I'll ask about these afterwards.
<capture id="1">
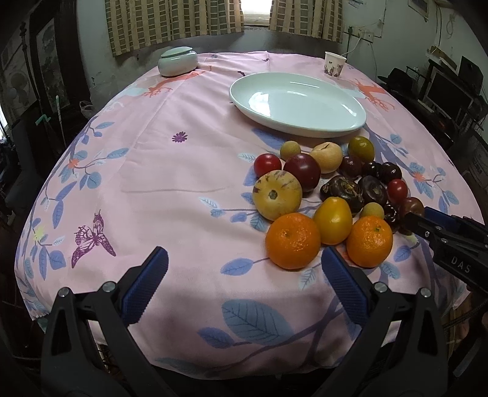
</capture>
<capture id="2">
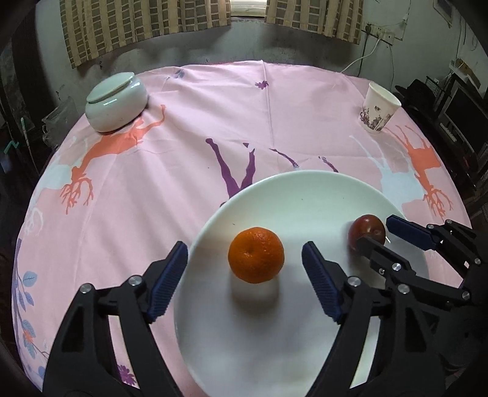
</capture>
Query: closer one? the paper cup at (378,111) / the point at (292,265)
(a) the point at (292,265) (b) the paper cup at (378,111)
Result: (a)
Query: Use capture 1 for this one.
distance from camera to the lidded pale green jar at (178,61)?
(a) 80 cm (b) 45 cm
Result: (b)
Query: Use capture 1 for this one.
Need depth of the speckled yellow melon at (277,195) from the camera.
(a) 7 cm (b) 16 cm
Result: (b)
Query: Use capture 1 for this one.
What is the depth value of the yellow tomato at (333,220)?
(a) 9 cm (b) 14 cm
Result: (b)
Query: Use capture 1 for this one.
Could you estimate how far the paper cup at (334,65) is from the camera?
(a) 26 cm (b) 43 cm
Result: (b)
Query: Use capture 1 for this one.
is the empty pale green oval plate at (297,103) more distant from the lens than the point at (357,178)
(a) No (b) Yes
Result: (b)
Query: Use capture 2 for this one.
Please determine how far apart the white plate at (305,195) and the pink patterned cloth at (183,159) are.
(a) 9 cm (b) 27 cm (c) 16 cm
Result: (c)
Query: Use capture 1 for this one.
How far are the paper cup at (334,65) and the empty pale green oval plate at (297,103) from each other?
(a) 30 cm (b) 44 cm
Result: (a)
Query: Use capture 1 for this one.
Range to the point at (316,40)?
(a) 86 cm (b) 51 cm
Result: (a)
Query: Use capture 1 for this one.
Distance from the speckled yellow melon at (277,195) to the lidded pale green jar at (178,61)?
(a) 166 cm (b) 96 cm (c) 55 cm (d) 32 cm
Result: (c)
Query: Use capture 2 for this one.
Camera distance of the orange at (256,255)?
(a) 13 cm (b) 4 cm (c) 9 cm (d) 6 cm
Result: (a)
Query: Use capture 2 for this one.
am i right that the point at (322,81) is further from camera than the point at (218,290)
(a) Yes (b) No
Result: (a)
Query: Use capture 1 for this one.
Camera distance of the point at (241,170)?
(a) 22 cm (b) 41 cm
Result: (a)
